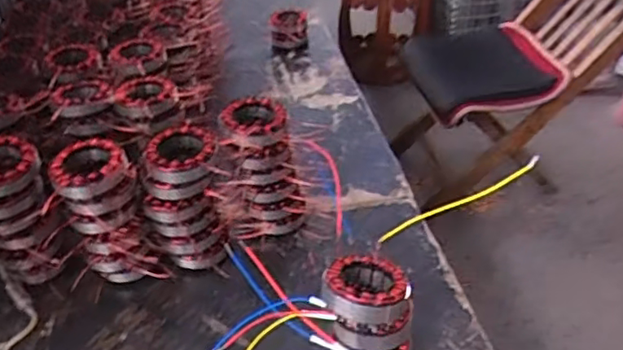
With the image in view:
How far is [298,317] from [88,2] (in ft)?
2.496

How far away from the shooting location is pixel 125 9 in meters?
1.085

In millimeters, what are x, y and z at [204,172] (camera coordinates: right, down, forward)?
(-126, -3, 676)

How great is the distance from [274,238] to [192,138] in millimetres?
189

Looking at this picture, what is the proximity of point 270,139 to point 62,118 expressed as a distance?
30.3 cm

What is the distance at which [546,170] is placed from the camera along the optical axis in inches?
65.71

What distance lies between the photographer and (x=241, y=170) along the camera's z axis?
739 millimetres

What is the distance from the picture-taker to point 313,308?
0.631 meters

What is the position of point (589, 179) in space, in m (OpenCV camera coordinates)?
(0.769, 0.011, 1.682)

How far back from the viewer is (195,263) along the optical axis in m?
0.766

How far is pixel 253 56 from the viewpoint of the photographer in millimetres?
1231

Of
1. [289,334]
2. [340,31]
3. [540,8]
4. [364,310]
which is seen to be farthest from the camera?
[340,31]

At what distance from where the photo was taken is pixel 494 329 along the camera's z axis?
134.8 centimetres

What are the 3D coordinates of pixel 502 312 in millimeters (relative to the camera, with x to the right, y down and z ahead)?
(433, 313, 1378)

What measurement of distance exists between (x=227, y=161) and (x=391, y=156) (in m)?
0.340

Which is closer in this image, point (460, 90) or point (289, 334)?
point (289, 334)

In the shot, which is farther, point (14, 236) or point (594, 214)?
point (594, 214)

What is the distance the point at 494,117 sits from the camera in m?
1.461

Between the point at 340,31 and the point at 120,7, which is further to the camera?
the point at 340,31

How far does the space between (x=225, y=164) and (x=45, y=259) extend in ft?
0.826

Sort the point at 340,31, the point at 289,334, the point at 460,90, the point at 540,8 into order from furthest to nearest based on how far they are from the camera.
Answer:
the point at 340,31 > the point at 540,8 > the point at 460,90 > the point at 289,334

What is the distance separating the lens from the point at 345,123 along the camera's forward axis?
1.058m

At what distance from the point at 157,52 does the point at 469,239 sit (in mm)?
979
